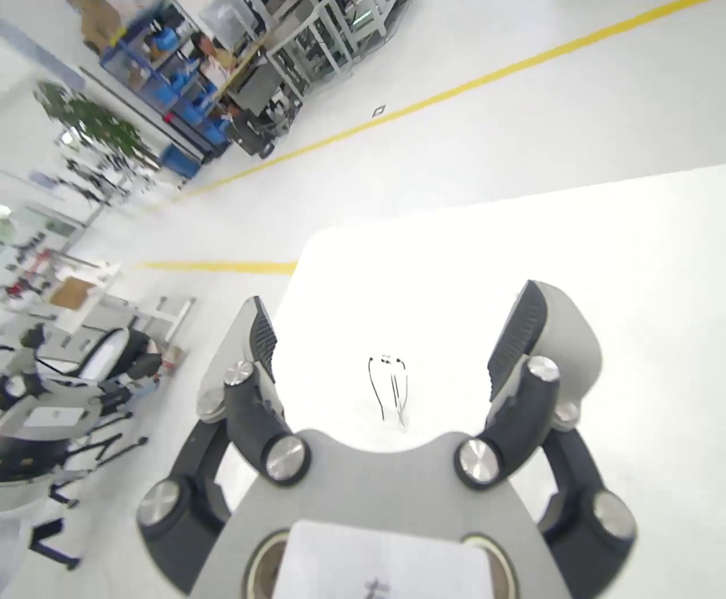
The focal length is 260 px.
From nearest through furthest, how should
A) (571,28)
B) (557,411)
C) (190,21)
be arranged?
(557,411), (571,28), (190,21)

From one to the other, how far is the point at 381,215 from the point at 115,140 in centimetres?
515.3

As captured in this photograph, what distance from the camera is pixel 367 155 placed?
2096mm

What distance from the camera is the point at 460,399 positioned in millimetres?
332

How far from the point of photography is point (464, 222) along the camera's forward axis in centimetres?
46.0

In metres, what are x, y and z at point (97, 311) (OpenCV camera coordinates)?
(-2.549, 0.279, 2.247)

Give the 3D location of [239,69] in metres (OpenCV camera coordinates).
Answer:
(-1.762, -2.547, 3.060)

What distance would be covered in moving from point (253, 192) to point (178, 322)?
1.611 m

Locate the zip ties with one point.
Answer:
(388, 384)

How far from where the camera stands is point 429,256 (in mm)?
465

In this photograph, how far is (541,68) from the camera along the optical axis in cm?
153.1

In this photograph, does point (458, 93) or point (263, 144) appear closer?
point (458, 93)

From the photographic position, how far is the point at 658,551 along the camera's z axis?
0.678ft

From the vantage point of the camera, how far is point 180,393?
185.1cm

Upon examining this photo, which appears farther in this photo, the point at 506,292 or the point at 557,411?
the point at 506,292

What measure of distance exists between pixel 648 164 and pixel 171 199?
619.8 centimetres

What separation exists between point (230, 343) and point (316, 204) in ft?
7.257

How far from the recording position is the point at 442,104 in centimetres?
189.4
